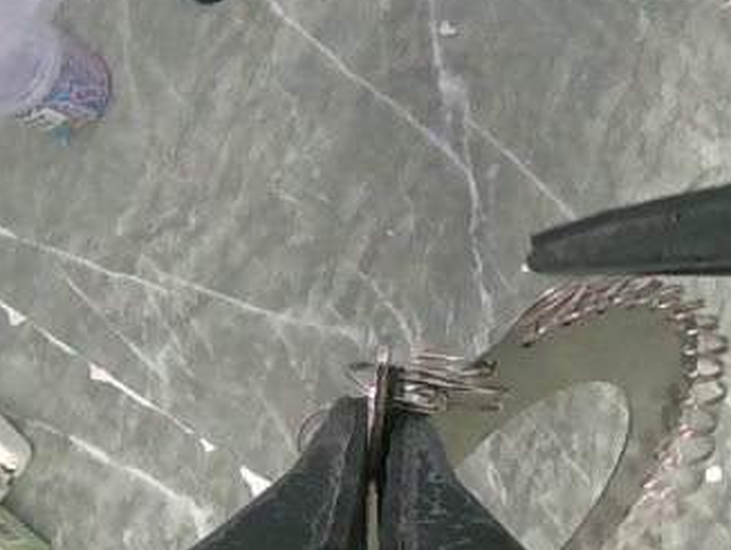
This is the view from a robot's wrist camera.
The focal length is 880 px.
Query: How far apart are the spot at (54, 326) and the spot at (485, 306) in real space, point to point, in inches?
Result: 10.3 in.
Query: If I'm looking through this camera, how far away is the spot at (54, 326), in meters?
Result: 0.531 m.
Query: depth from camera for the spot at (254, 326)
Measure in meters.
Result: 0.482 m.
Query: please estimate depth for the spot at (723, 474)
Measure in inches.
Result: 15.0 in.
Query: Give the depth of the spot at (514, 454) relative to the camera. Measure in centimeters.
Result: 41.6 cm.
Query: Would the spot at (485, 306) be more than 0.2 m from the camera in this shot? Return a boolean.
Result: True
